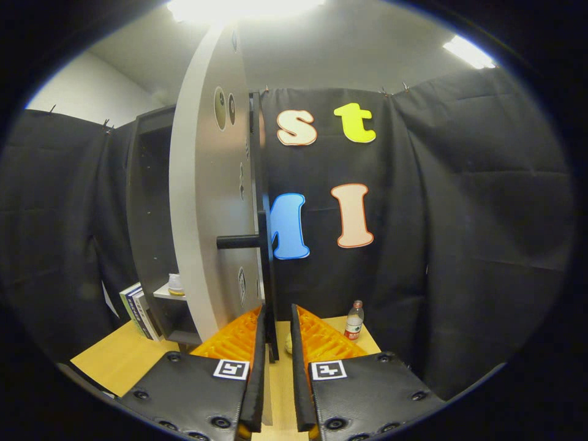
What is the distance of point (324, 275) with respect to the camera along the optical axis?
0.888 m

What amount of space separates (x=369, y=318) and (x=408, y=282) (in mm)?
305

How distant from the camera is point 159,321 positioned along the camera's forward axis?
432 millimetres

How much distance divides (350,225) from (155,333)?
990mm

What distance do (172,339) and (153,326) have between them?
0.573ft

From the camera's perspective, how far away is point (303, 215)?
0.881 metres

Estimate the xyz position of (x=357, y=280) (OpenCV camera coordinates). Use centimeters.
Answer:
(30.8, 32.9, 89.2)

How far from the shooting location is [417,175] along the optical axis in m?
0.818

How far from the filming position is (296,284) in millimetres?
880

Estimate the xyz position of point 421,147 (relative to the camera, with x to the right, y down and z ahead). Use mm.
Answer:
(621, -414, 774)

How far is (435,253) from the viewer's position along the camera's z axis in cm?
73.5

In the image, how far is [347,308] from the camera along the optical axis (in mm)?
902

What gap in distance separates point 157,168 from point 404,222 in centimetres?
104.3

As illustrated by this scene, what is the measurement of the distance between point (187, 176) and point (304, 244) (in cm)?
80.2

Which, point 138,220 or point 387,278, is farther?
point 387,278

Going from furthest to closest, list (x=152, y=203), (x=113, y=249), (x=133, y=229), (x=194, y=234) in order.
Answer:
(x=113, y=249), (x=152, y=203), (x=133, y=229), (x=194, y=234)

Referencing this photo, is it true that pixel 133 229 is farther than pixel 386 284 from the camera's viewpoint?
No

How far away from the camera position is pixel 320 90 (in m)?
0.866

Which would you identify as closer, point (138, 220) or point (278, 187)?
point (138, 220)

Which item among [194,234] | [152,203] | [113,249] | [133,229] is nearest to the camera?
[194,234]

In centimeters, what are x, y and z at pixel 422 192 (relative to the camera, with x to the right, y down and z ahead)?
(61.2, -16.1, 81.0)

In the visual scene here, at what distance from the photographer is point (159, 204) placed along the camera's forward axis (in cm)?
56.5

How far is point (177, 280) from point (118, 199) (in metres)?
0.836
